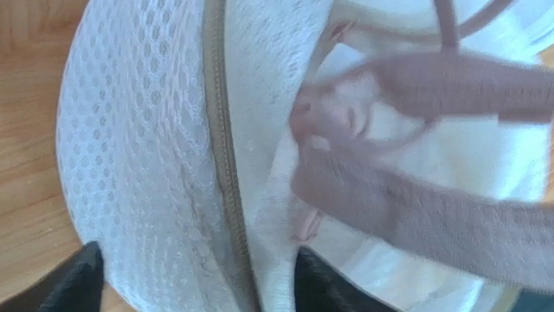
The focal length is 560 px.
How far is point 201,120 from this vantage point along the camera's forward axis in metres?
0.122

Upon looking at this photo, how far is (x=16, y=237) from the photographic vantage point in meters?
0.182

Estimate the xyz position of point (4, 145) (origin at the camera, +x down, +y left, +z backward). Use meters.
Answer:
(-0.004, 0.091, -0.178)

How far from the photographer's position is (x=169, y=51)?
127 millimetres

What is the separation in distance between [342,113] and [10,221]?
0.115 metres

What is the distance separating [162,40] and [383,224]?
71 mm

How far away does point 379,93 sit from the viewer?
0.570ft

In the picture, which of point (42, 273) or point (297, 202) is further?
point (42, 273)

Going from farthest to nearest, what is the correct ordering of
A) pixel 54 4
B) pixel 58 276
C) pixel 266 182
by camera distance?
pixel 54 4, pixel 266 182, pixel 58 276

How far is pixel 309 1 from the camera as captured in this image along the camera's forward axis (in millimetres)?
141

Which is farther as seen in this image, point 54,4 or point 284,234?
point 54,4

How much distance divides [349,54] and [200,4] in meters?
0.059

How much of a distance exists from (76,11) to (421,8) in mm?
113

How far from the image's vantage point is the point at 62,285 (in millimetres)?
105

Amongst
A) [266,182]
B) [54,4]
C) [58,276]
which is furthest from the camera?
[54,4]

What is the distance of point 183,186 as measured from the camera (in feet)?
0.409

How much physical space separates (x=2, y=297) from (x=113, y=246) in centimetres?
6.6

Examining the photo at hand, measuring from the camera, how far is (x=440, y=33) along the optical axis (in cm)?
19.1

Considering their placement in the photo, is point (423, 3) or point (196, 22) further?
point (423, 3)

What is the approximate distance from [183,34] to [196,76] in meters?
0.011

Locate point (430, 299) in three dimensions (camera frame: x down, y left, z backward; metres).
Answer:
(0.043, -0.045, -0.172)

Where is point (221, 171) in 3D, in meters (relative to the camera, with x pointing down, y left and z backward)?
(0.003, 0.012, -0.121)

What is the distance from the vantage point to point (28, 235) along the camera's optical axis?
184 millimetres
